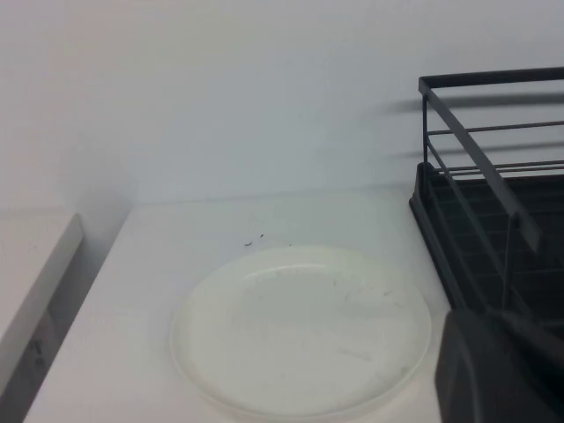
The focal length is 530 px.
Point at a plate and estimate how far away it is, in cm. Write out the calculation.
Location: (304, 332)
Edges: (171, 337), (430, 329)
Span in pixels = sqrt((430 - 171)**2 + (337 - 329)**2) = 259 px
True span ~ 19.2 cm
Depth = focal length * true span / span in pixels = 530 * 19.2 / 259 = 39.3 cm
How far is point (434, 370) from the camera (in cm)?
36.7
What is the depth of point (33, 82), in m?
0.528
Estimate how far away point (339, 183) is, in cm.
59.8
